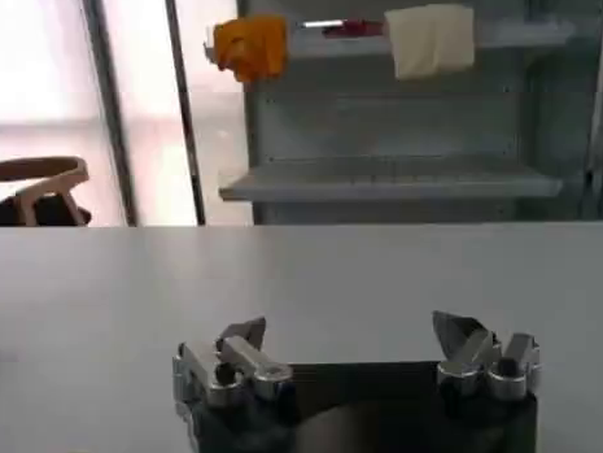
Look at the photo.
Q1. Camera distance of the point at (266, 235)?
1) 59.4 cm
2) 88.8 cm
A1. 1) 59.4 cm

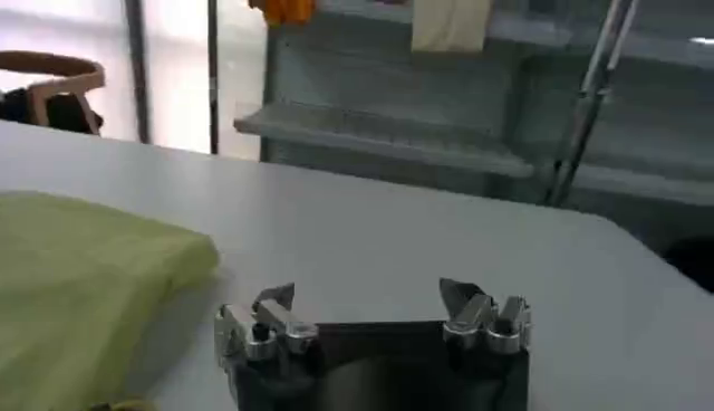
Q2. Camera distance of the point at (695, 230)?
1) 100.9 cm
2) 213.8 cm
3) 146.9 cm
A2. 3) 146.9 cm

